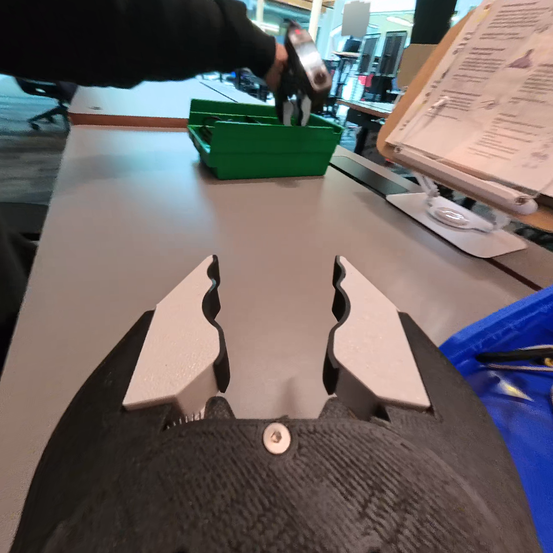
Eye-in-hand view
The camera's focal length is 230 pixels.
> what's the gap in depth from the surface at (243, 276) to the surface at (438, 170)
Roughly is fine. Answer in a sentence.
I'd say 3 in.
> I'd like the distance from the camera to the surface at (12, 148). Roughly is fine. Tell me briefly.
Approximately 85 in.
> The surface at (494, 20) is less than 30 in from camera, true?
yes
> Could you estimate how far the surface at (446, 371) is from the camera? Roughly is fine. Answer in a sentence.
The camera is 3 in from the surface at (446, 371).
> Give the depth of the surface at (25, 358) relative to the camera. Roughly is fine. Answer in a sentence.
It's about 7 in away.
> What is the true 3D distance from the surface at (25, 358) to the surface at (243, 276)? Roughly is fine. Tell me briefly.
~8 in
